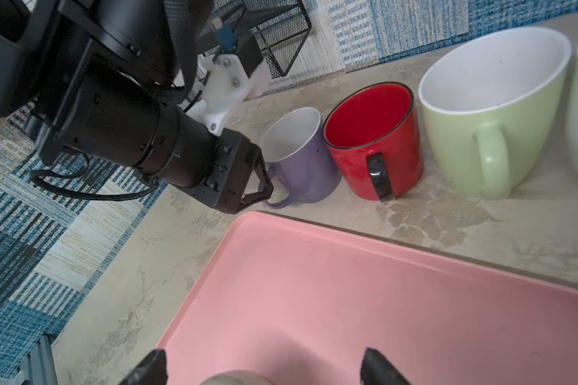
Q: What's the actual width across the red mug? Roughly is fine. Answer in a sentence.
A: It measures about 8 centimeters.
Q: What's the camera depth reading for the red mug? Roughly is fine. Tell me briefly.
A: Estimated at 28 centimeters.
